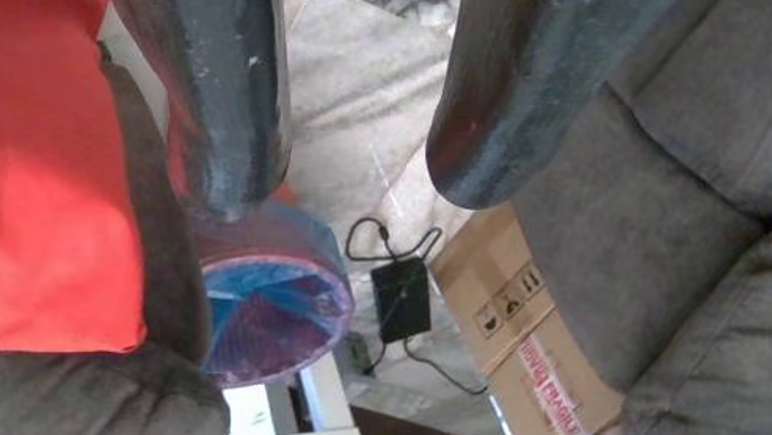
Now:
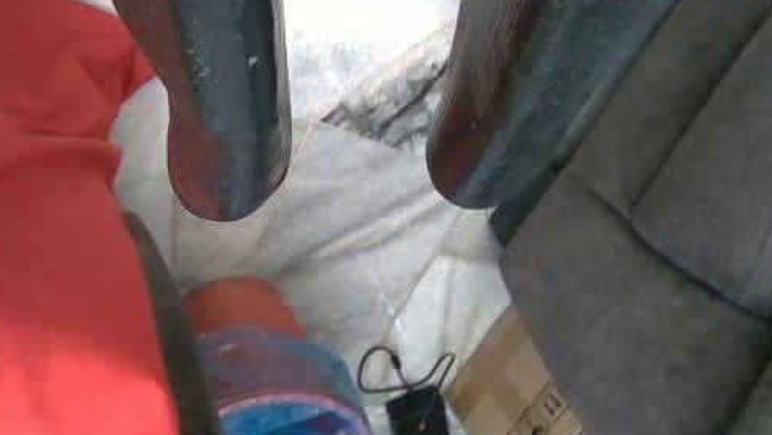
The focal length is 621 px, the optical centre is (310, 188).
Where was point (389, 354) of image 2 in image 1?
[378, 225]
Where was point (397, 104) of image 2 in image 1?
out of view
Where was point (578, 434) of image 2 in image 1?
[550, 310]
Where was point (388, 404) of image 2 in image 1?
[373, 272]
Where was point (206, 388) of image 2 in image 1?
[189, 241]
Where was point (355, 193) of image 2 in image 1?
[354, 62]
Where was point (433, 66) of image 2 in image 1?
out of view
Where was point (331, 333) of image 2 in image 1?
[322, 202]
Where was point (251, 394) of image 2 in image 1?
[237, 253]
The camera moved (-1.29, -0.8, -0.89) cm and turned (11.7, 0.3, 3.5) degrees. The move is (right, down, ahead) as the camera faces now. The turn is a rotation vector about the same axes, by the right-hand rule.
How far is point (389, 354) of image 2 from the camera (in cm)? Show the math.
Match in image 1: (378, 225)
Lens distortion: small
Corrected for the turn = (378, 225) rotated by (-11.7, -0.3, -3.5) degrees = (383, 351)
Parallax in x = 383 − 389 = -6 px, too small to triangulate
Estimated depth ≈ 105.2 cm
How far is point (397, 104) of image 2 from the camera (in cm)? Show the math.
Match in image 1: out of view, so can't triangulate
Estimated depth ≈ 82.0 cm
